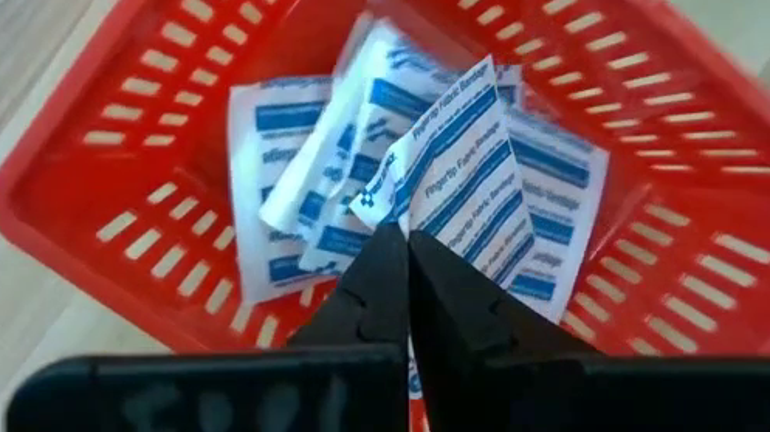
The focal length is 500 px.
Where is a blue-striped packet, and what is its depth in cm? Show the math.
Position in the image: (563, 163)
Opposite edges: (557, 126), (560, 317)
Apparent span = √((560 - 557)² + (317 - 126)²) = 191 px
Physical span ≈ 5.7 cm
Distance from the camera = focal length × physical span / apparent span = 500 × 5.7 / 191 = 14.9 cm
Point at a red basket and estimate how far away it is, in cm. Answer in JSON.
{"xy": [724, 248], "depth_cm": 12.8}
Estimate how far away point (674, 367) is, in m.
0.04
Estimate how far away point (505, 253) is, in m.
0.14
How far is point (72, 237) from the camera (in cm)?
9.9
